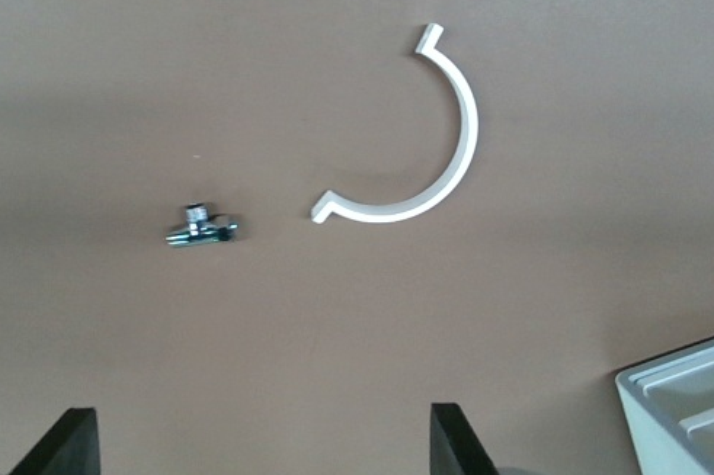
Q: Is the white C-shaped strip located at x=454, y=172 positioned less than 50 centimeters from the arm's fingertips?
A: yep
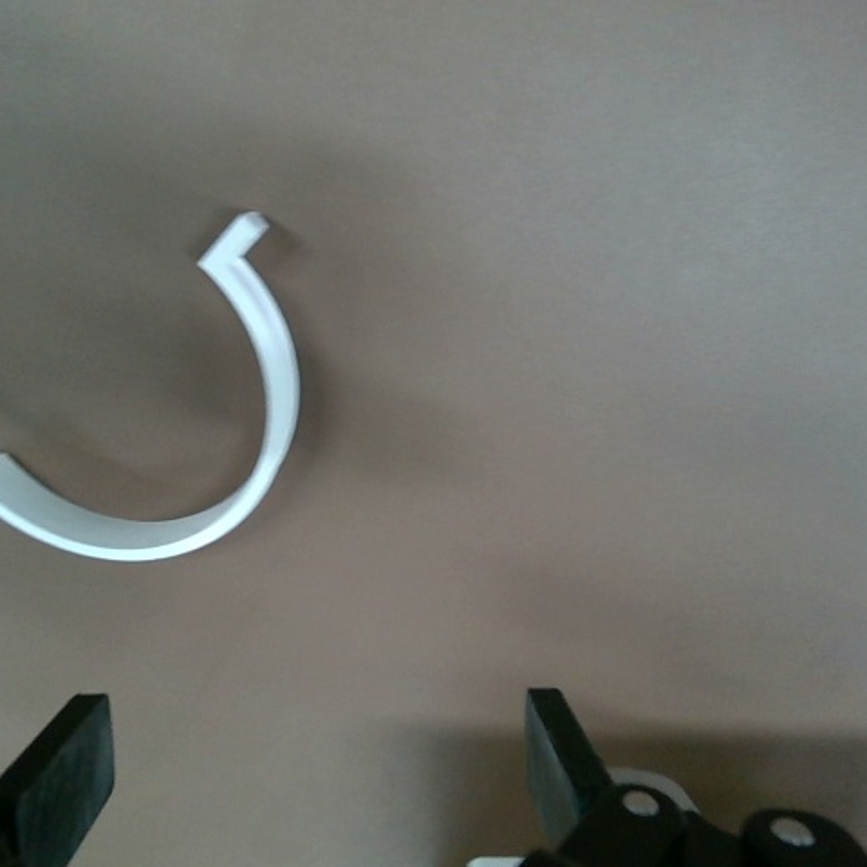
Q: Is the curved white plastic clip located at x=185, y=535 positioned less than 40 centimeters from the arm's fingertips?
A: yep
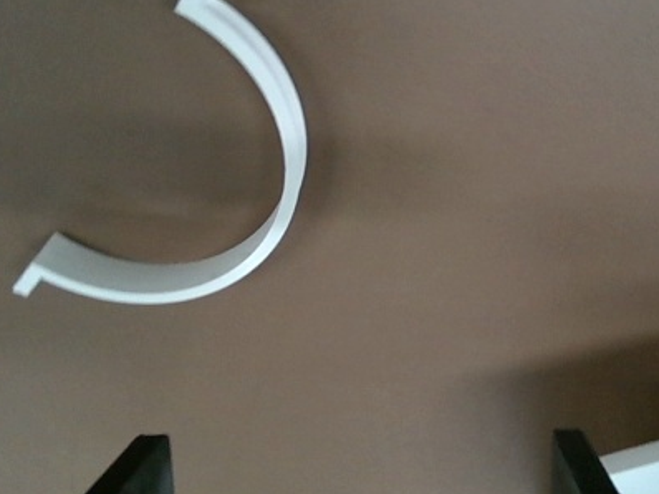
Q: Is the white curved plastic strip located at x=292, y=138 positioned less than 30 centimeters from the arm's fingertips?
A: yep
